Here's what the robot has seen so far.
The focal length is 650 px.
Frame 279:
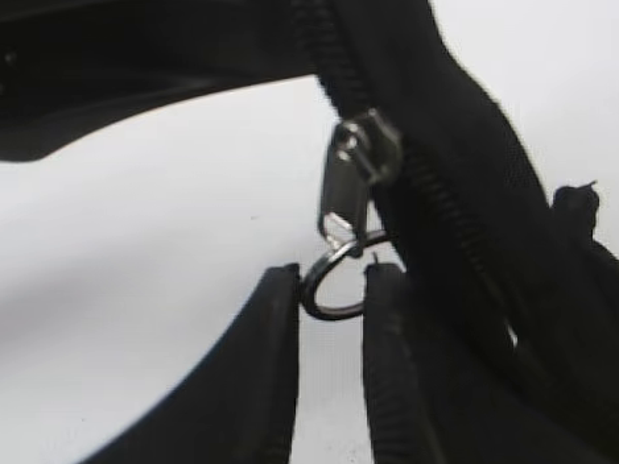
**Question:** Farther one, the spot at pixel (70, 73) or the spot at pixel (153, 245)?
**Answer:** the spot at pixel (153, 245)

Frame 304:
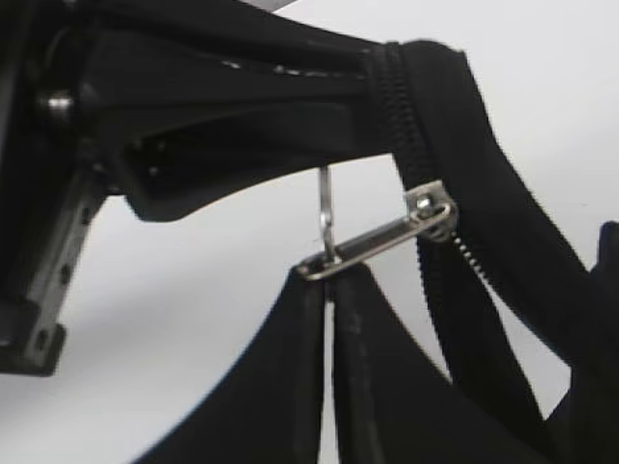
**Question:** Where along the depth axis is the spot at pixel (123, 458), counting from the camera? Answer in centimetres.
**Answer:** roughly 36.2 centimeters

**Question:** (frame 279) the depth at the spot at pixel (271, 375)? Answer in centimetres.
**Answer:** roughly 8.4 centimeters

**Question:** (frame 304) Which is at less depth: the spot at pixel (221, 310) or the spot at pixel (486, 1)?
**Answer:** the spot at pixel (221, 310)

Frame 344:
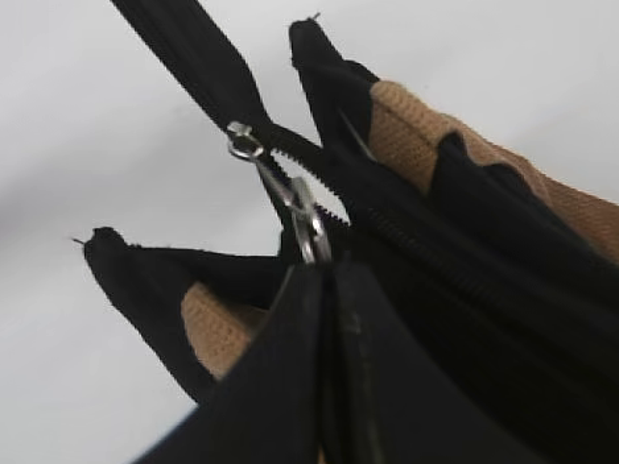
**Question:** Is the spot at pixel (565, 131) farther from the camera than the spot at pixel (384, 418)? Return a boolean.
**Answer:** true

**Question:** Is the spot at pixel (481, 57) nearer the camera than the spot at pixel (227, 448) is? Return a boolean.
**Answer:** false

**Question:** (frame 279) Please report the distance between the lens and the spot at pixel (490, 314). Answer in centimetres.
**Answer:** roughly 10.3 centimeters

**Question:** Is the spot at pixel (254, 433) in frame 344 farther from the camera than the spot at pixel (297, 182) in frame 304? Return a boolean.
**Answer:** false

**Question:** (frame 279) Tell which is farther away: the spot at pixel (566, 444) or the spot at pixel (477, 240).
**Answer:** the spot at pixel (477, 240)

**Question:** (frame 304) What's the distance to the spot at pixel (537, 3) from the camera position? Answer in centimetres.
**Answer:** roughly 49.8 centimeters

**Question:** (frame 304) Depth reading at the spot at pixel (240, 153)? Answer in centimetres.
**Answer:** roughly 16.1 centimeters

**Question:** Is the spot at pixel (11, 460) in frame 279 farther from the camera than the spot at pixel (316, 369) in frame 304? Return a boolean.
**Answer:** true

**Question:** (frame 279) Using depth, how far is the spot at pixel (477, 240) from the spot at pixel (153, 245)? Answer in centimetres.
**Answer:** roughly 31.2 centimeters

